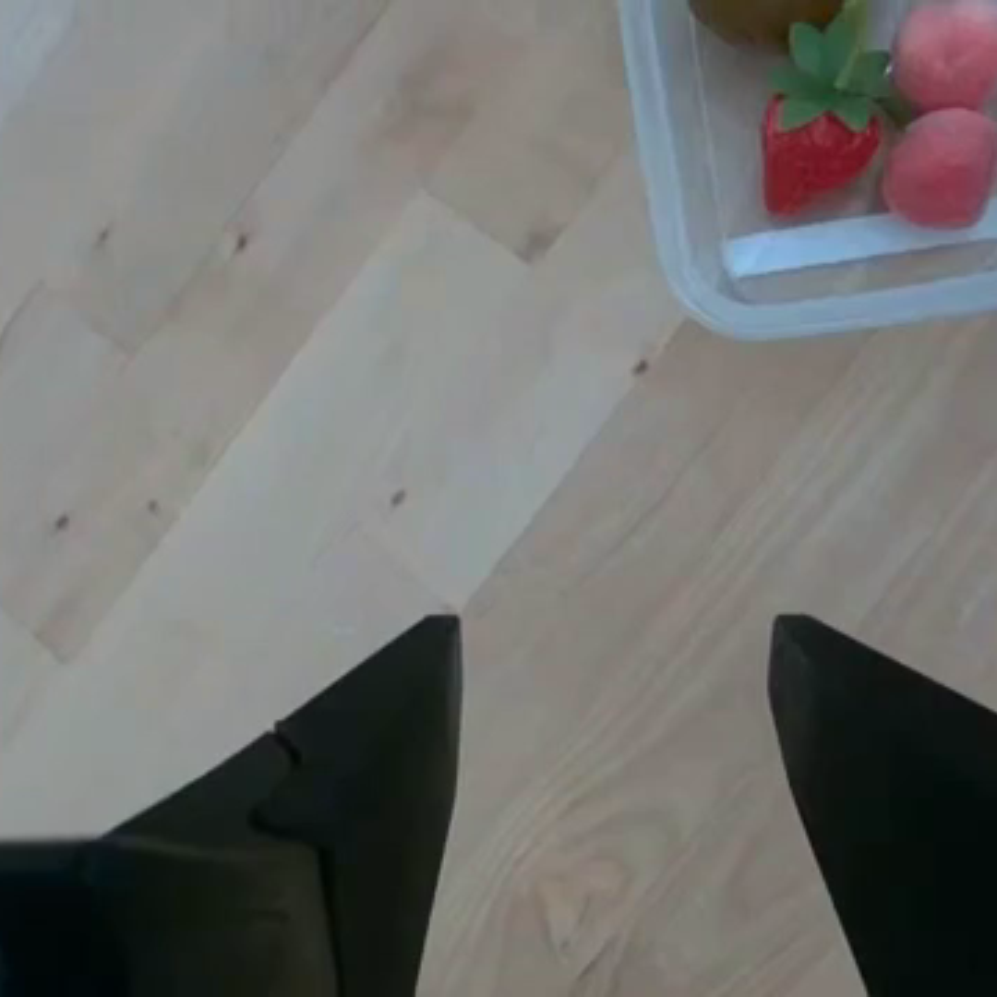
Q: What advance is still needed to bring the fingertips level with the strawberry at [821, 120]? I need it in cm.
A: 15.8 cm
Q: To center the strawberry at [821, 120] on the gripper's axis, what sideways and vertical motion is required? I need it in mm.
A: 62 mm right; 71 mm up
